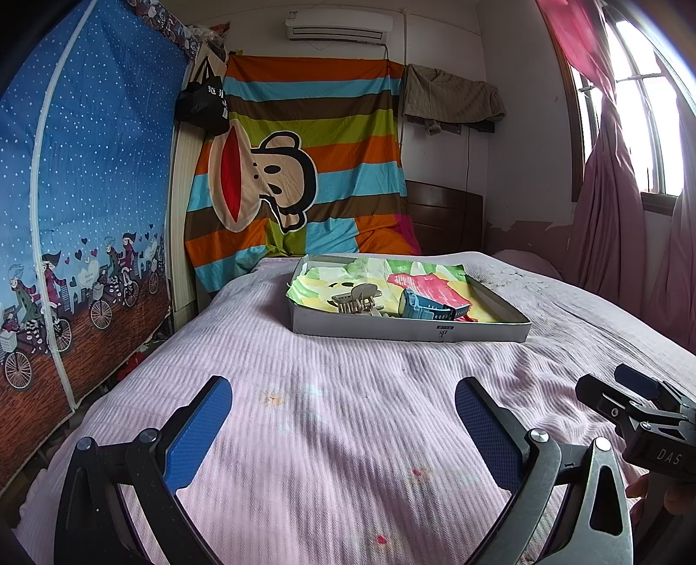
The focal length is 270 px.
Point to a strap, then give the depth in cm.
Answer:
(429, 306), 35.9 cm

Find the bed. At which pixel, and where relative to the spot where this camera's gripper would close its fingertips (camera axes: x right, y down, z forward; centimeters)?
[348, 434], offset (0.3, 5.5, 3.7)

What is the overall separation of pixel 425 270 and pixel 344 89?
1.637m

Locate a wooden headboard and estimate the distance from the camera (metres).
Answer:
(443,217), 1.713 metres

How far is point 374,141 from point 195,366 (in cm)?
170.6

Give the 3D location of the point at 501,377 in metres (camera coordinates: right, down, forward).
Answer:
(0.174, 0.082, 0.251)

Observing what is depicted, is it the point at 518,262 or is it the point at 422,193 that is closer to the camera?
the point at 518,262

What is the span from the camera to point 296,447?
0.151m

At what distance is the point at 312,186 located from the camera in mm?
1481

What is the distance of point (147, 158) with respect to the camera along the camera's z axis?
2.275 feet

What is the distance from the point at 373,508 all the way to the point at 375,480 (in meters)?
0.020

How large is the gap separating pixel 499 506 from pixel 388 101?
204.4 centimetres

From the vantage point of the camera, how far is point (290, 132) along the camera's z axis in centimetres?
141.3

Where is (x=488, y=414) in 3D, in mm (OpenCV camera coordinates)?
(50, 39, 78)

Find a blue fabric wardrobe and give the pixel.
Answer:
(87, 195)

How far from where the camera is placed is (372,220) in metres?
1.477

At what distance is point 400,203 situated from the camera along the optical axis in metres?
1.600

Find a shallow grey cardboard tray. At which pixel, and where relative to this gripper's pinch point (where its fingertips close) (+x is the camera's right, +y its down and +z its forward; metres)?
(409, 330), offset (0.076, -0.004, 0.174)

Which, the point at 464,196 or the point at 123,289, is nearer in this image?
the point at 123,289

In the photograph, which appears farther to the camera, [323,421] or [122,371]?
[122,371]

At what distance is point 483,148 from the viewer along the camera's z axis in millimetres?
1606

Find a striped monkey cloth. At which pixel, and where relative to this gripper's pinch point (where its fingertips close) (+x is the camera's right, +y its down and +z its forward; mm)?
[304,173], offset (-239, -816, 1339)

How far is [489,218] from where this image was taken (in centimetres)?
169.8
